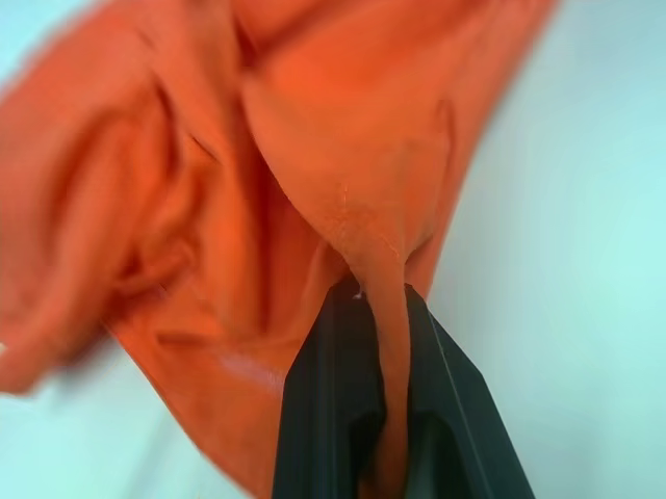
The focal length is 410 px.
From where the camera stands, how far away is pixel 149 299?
0.141m

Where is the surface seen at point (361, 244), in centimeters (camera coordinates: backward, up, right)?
(-7.2, 0.1, 0.5)

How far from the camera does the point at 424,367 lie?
6.3 cm

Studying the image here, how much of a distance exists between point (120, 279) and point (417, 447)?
11.9 cm

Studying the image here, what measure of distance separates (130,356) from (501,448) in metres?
0.123

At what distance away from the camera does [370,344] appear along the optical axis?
0.067 m

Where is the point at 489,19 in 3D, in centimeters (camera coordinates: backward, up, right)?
(-15.4, 8.9, 6.0)

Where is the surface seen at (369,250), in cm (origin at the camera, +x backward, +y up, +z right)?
(-7.1, 0.0, 0.6)

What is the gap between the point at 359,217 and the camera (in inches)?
2.92

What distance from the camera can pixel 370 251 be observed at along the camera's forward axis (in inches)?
2.80

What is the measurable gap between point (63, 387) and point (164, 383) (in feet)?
0.192

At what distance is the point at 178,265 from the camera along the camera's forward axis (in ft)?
0.455

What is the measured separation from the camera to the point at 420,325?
0.068 metres

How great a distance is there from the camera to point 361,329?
0.069 meters

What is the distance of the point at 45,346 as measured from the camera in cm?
13.9
